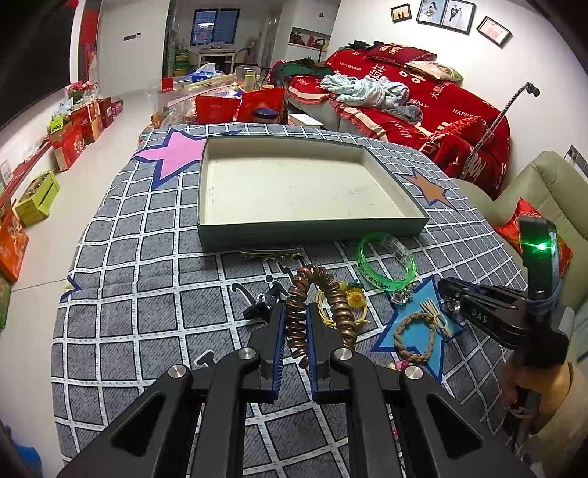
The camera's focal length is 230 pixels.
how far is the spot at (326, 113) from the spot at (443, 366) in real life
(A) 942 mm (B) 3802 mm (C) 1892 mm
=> C
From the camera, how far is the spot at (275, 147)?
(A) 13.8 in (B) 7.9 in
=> A
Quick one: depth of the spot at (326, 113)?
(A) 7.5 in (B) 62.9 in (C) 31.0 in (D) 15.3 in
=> B
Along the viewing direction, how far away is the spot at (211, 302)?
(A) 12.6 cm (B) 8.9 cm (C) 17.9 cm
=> C
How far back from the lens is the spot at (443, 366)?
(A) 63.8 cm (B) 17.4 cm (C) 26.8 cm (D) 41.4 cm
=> B
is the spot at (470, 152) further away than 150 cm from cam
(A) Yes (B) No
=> B
